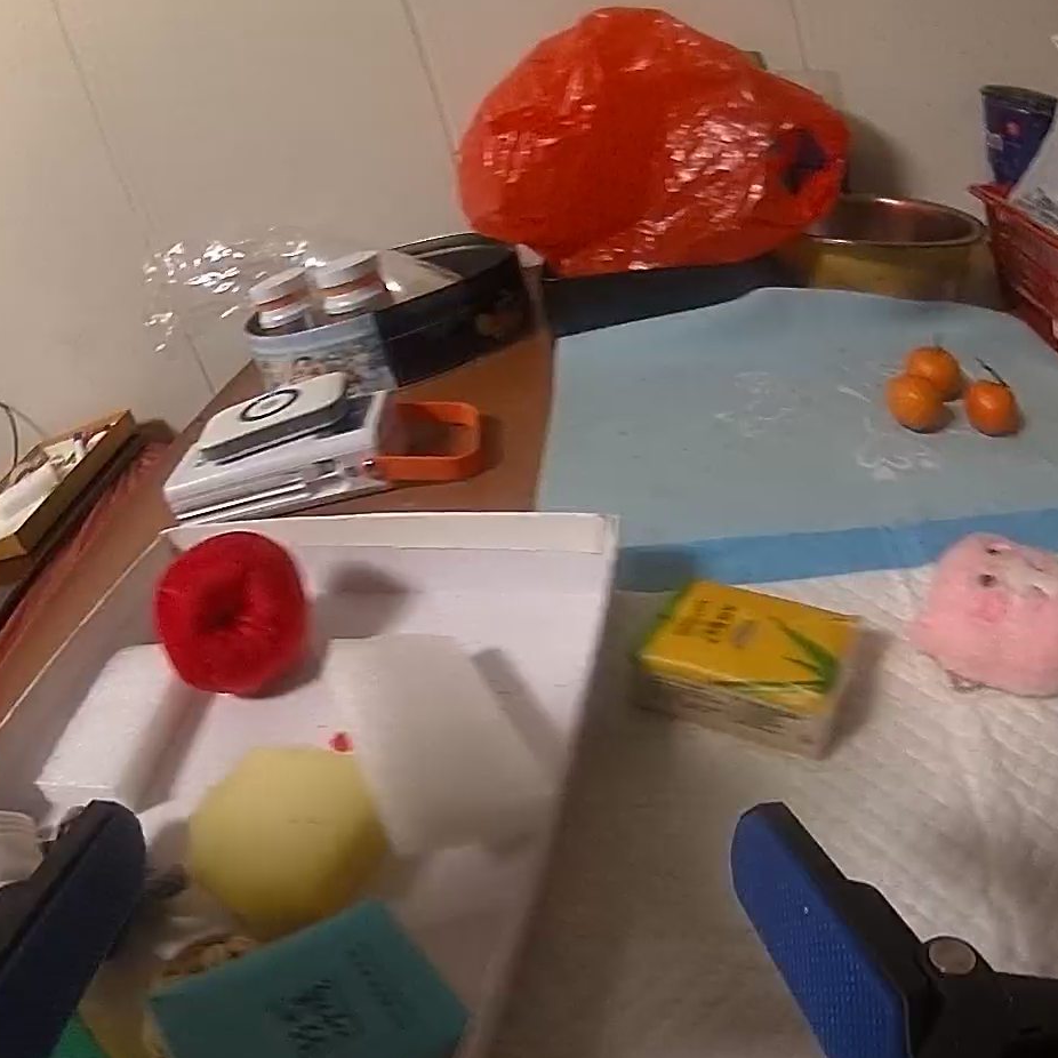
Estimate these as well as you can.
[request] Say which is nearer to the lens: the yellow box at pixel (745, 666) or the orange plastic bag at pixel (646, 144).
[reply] The yellow box.
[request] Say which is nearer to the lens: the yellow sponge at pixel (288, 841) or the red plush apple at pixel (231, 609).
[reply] The yellow sponge.
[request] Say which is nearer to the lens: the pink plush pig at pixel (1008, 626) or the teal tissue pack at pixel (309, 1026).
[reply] The teal tissue pack.
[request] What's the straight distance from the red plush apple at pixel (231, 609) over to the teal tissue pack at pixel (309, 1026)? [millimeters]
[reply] 184mm.
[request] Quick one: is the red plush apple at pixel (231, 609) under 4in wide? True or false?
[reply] True.
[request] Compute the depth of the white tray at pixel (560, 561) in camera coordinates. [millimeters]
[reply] 289mm.
